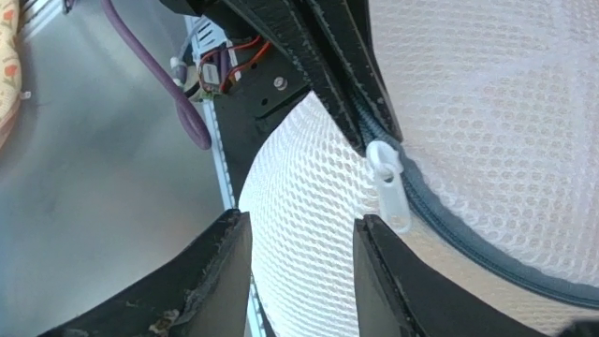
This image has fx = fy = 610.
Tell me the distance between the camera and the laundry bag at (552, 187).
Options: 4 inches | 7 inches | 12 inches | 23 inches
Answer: 7 inches
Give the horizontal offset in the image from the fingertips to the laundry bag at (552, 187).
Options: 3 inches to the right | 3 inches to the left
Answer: 3 inches to the right
